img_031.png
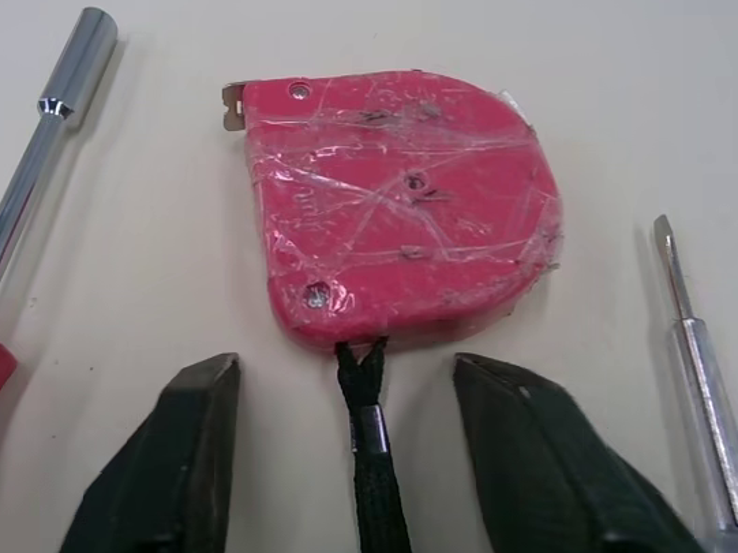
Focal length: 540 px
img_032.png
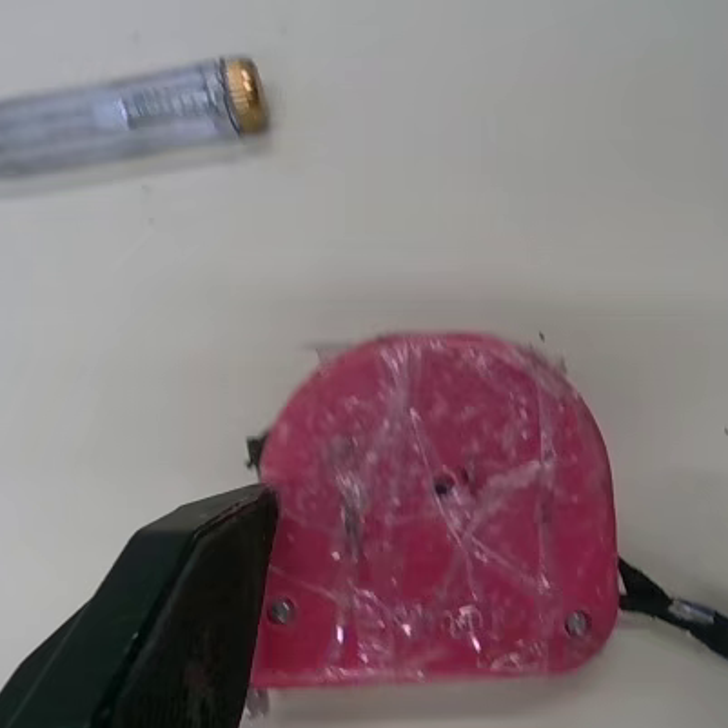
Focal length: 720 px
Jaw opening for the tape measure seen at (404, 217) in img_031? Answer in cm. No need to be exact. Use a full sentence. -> The tape measure seen at (404, 217) in img_031 measures 6 cm across.
